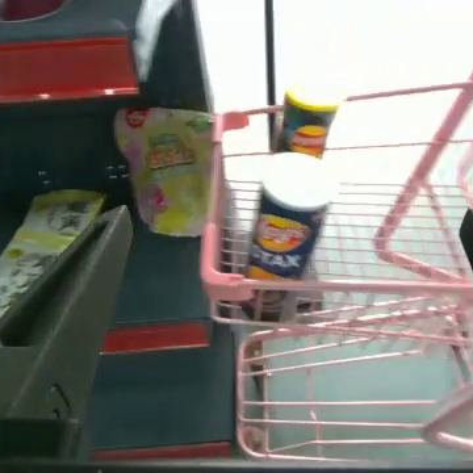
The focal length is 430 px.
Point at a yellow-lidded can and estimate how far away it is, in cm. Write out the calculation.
Pixel: (309, 121)
Edge pixels: (283, 116), (330, 125)
Apparent size = √((330 − 283)² + (125 − 116)²) = 48 px
Physical size ≈ 5.5 cm
Distance from the camera = focal length × physical size / apparent size = 430 × 5.5 / 48 = 49.3 cm
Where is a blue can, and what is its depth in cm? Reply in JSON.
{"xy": [291, 230], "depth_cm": 39.5}
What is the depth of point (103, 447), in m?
0.90
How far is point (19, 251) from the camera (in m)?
0.70
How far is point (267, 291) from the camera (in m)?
0.45
